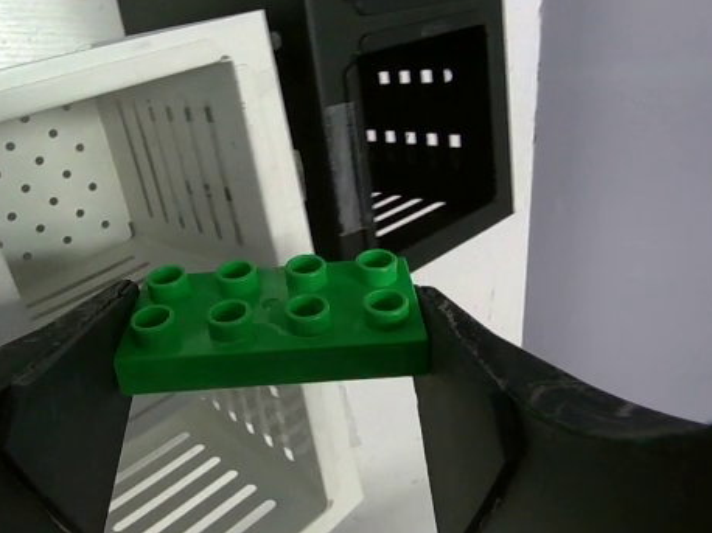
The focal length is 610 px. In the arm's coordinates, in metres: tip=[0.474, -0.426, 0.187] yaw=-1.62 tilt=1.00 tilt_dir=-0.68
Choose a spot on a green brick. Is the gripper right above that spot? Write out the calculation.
Green brick: at (271, 317)
Going straight down, the gripper lands at: (275, 298)
Error right in the picture ≈ -0.013 m
Error up in the picture ≈ 0.000 m
Picture right, in the arm's axes = (cos(yaw), sin(yaw)) = (cos(-1.62), sin(-1.62)) = (-0.049, -0.999)
Picture up, in the arm's axes = (-sin(yaw), cos(yaw)) = (0.999, -0.049)
Move = error right × picture right + error up × picture up = -0.013 × (-0.049, -0.999) + 0.000 × (0.999, -0.049) = (0.001, 0.013) m
Goal = tip + move = (0.474, -0.426) + (0.001, 0.013) = (0.475, -0.413) m
Distance to move = √(0.001² + 0.013²) = 0.013 m
Lined up (within 0.02 m)? 0.013 < 0.02, so yes
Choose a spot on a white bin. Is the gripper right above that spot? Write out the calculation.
White bin: at (45, 201)
Going straight down, the gripper lands at: (275, 298)
Error right in the picture ≈ -0.005 m
Error up in the picture ≈ 0.015 m
Picture right, in the arm's axes = (cos(yaw), sin(yaw)) = (cos(-1.62), sin(-1.62)) = (-0.049, -0.999)
Picture up, in the arm's axes = (-sin(yaw), cos(yaw)) = (0.999, -0.049)
Move = error right × picture right + error up × picture up = -0.005 × (-0.049, -0.999) + 0.015 × (0.999, -0.049) = (0.015, 0.004) m
Goal = tip + move = (0.474, -0.426) + (0.015, 0.004) = (0.489, -0.422) m
Distance to move = √(0.015² + 0.004²) = 0.016 m
Lined up (within 0.02 m)? 0.016 < 0.02, so yes
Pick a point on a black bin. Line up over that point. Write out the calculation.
Black bin: at (325, 84)
Going straight down, the gripper lands at: (275, 298)
Error right in the picture ≈ 0.046 m
Error up in the picture ≈ 0.056 m
Picture right, in the arm's axes = (cos(yaw), sin(yaw)) = (cos(-1.62), sin(-1.62)) = (-0.049, -0.999)
Picture up, in the arm's axes = (-sin(yaw), cos(yaw)) = (0.999, -0.049)
Move = error right × picture right + error up × picture up = 0.046 × (-0.049, -0.999) + 0.056 × (0.999, -0.049) = (0.054, -0.049) m
Goal = tip + move = (0.474, -0.426) + (0.054, -0.049) = (0.528, -0.475) m
Distance to move = √(0.054² + (-0.049)²) = 0.073 m
Lined up before the move (within 0.02 m)? 0.073 ≥ 0.02, so no
